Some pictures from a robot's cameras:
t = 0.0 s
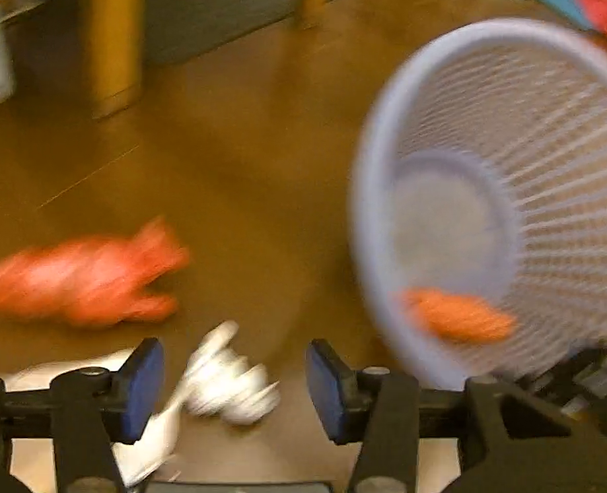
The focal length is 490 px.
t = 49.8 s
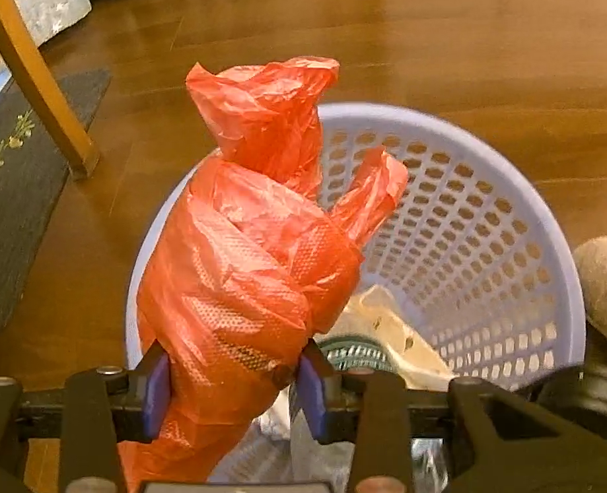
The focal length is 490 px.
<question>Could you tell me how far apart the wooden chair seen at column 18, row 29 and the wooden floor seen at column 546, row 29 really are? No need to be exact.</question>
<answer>approx. 0.90 meters</answer>
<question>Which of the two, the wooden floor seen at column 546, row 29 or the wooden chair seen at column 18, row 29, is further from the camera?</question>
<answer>the wooden floor</answer>
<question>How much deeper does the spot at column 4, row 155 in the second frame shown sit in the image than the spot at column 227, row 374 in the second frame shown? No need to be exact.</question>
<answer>approx. 0.60 meters</answer>
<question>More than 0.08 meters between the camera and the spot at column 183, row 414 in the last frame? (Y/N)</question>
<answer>Y</answer>
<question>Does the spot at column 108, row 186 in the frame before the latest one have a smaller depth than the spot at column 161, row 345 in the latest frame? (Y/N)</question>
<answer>N</answer>
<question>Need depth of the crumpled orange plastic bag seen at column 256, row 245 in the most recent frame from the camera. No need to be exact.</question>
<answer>approx. 0.14 meters</answer>
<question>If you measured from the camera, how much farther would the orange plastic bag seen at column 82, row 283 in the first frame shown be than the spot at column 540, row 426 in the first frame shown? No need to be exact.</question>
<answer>approx. 0.26 meters</answer>
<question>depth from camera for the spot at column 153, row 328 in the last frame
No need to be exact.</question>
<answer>approx. 0.14 meters</answer>
